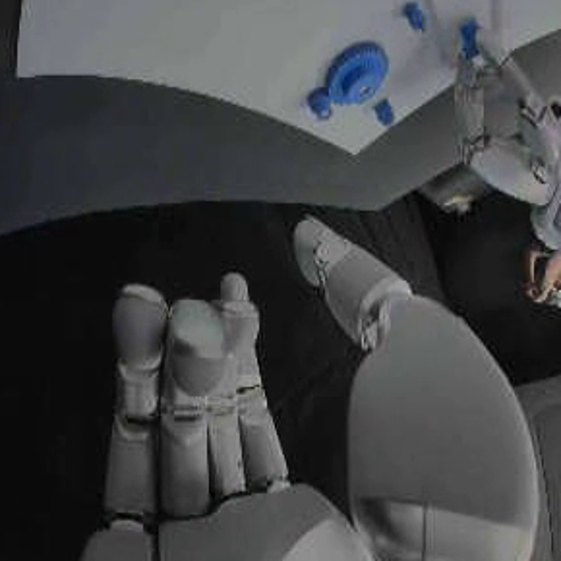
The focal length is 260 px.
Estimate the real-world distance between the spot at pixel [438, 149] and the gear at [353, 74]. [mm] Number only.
420
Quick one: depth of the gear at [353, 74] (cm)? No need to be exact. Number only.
20
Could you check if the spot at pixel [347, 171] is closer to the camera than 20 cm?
No
